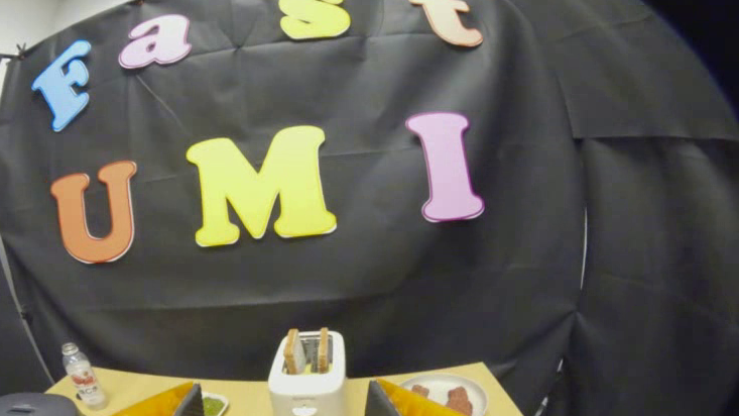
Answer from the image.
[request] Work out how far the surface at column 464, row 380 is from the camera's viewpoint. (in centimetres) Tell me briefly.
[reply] Approximately 58.3cm.
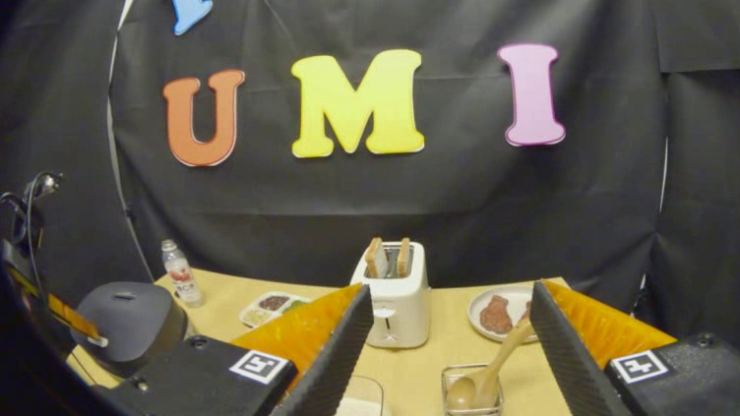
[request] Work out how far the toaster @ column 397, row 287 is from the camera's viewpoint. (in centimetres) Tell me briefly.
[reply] Approximately 50.7cm.
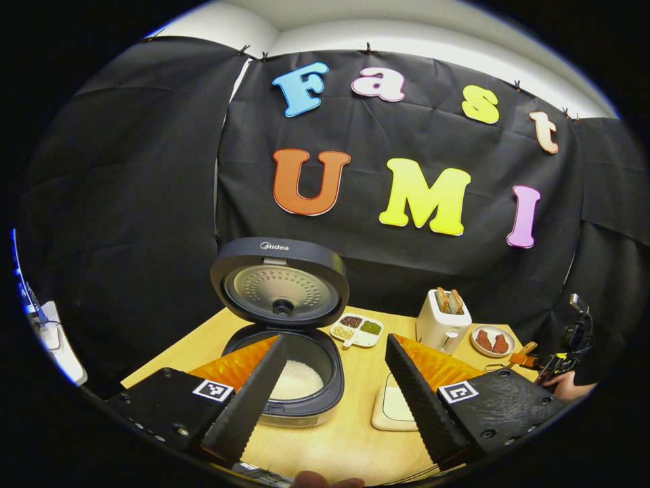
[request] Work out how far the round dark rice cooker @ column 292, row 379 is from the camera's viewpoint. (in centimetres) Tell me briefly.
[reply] Approximately 37.0cm.
